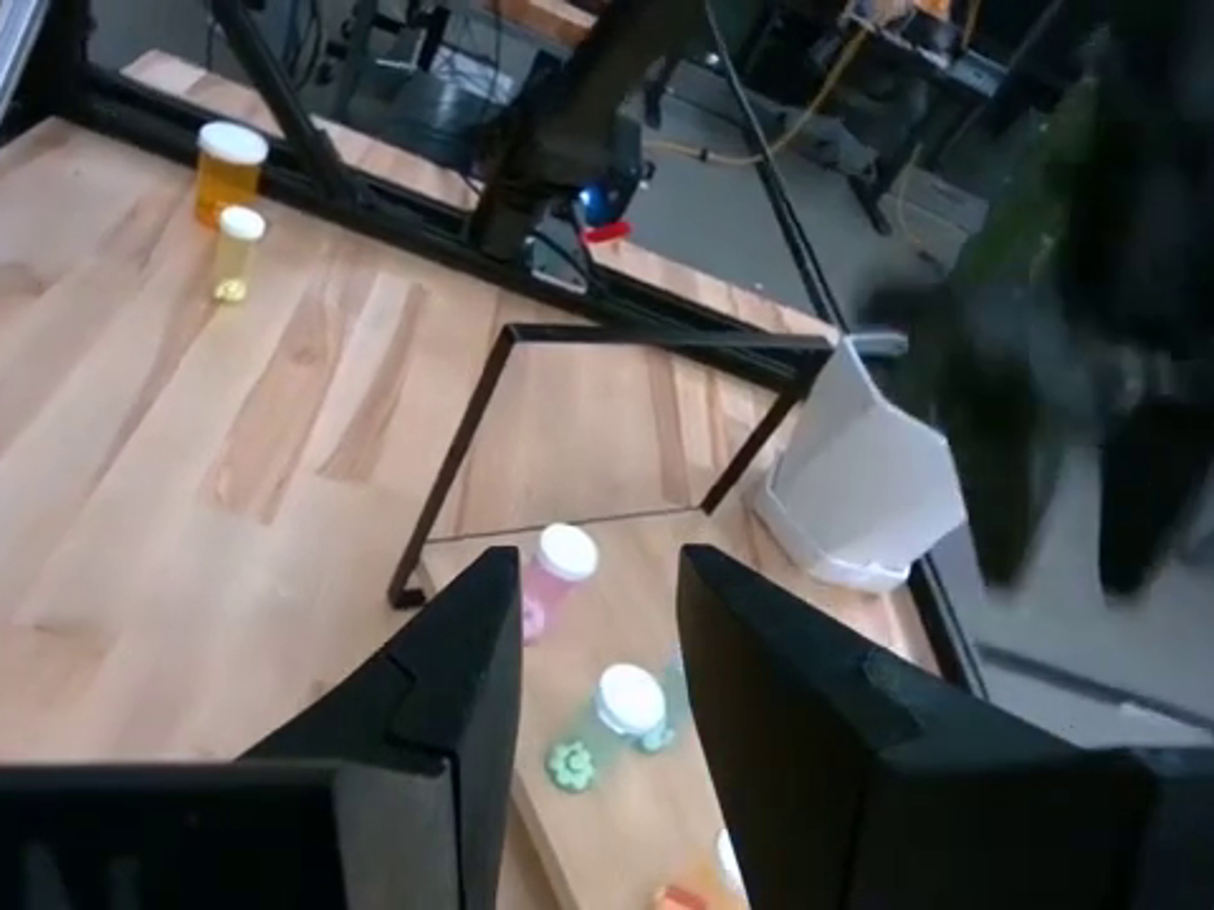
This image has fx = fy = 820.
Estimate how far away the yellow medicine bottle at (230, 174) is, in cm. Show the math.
True size ~ 4.2 cm
Opposite edges: (199, 173), (260, 176)
Apparent size = sqrt((260 - 199)**2 + (176 - 173)**2) = 61 px
Depth = focal length * true size / apparent size = 820 * 4.2 / 61 = 56.5 cm
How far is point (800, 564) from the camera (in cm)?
57.8
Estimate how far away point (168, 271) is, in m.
0.544
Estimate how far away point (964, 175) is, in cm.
435.7
